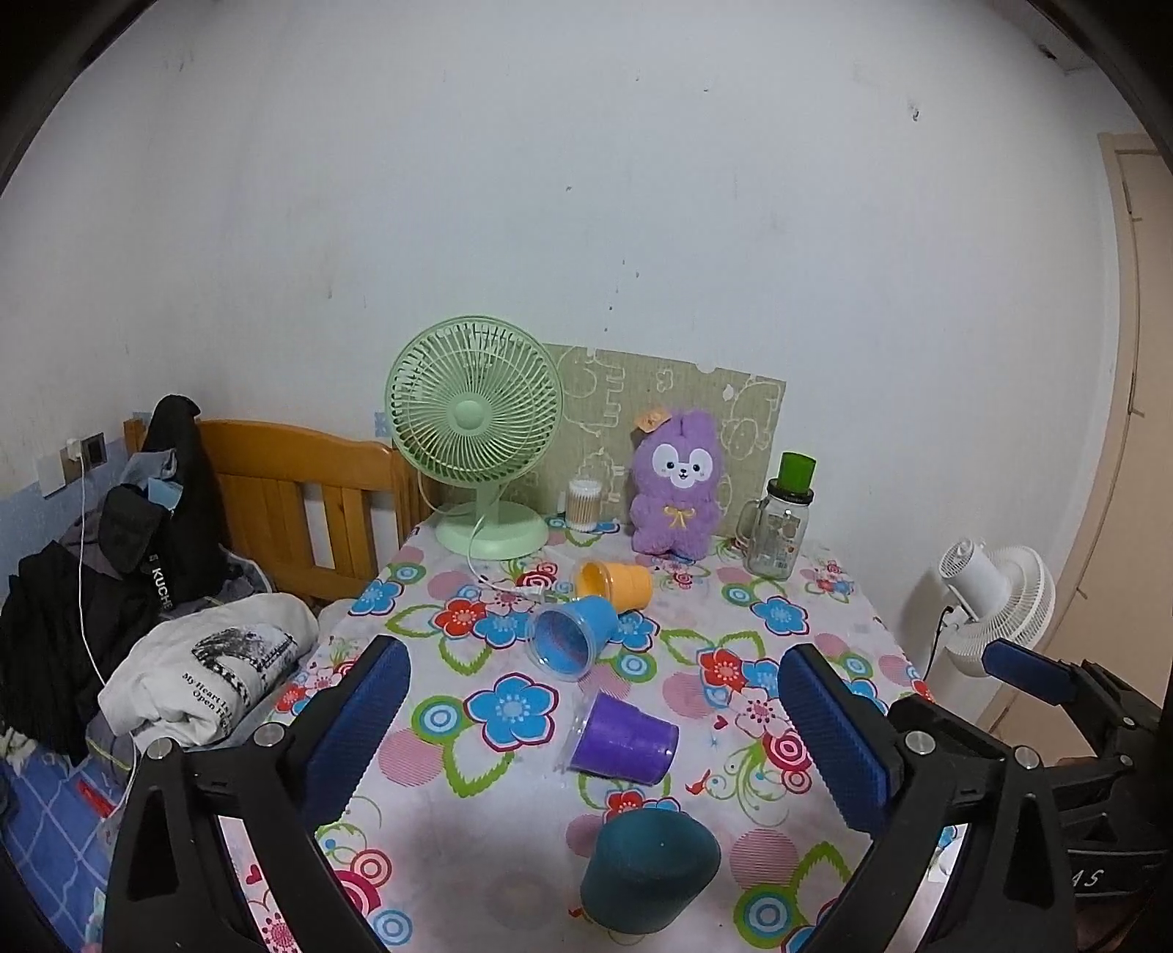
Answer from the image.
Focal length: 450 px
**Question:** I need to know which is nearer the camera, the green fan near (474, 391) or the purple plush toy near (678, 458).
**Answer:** The green fan is closest.

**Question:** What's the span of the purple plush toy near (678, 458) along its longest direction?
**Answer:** Best guess, 21.7 cm.

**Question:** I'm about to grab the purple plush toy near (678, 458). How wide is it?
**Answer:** I'd put it at 12.4 cm.

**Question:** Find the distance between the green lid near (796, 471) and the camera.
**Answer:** 59.3 cm.

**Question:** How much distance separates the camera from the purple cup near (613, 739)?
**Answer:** 29.7 cm, roughly.

